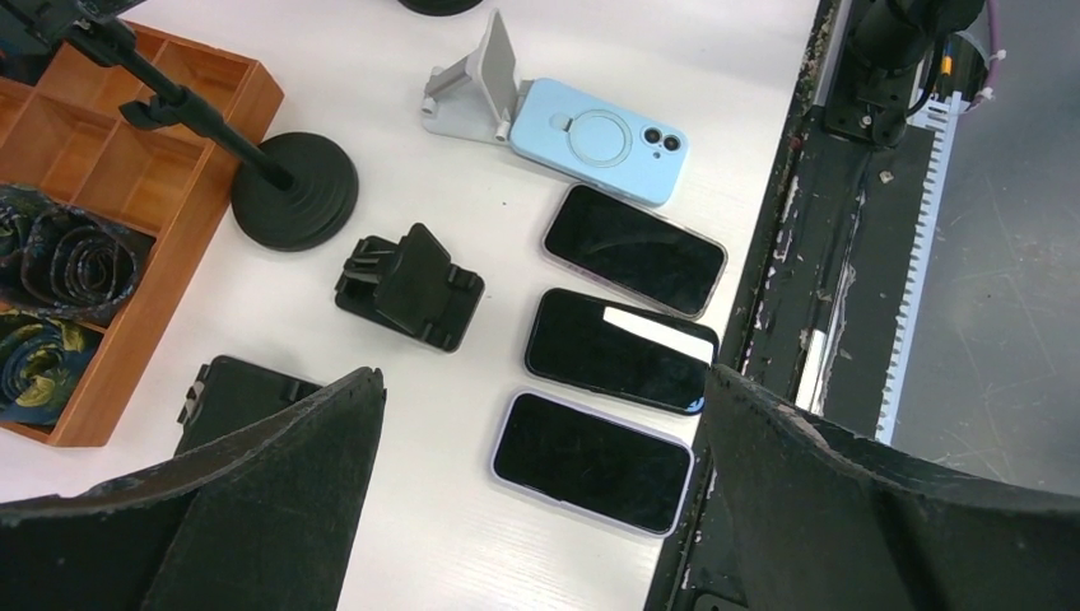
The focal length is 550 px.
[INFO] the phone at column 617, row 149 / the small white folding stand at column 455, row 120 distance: 150 millimeters
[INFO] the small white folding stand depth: 501 millimeters
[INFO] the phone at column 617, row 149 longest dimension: 151 millimeters
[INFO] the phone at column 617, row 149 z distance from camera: 483 millimeters
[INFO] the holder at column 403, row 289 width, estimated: 73 millimeters
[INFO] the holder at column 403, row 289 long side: 106 millimeters
